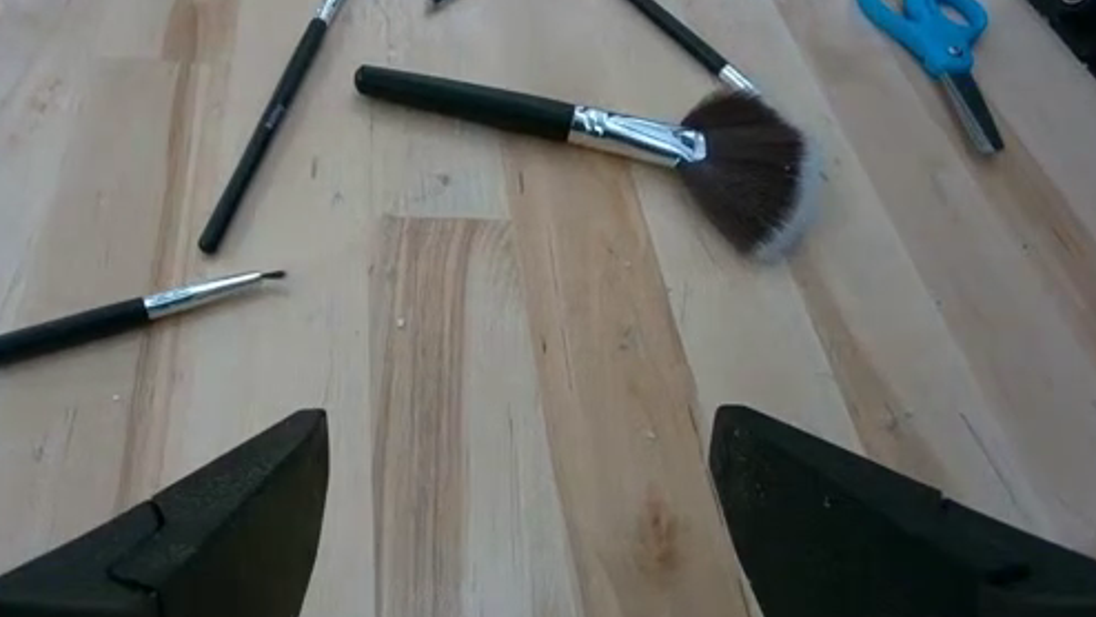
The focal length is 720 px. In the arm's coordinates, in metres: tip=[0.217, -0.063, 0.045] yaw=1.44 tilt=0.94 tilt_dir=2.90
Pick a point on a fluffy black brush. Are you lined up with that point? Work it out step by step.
Fluffy black brush: pixel (751, 160)
Where the gripper would land, going straight down: (464, 544)
Gap right in the image ≈ 0.089 m
Gap up in the image ≈ 0.119 m
Image right, in the arm's axes = (cos(yaw), sin(yaw)) = (cos(1.44), sin(1.44)) = (0.130, 0.991)
Image up, in the arm's axes = (-sin(yaw), cos(yaw)) = (-0.991, 0.130)
Move = gap right × image right + gap up × image up = 0.089 × (0.130, 0.991) + 0.119 × (-0.991, 0.130) = (-0.106, 0.104) m
Goal = tip + move = (0.217, -0.063) + (-0.106, 0.104) = (0.111, 0.041) m
Length of the move = √((-0.106)² + 0.104²) = 0.148 m
Lined up (within 0.02 m)? 0.148 ≥ 0.02, so no
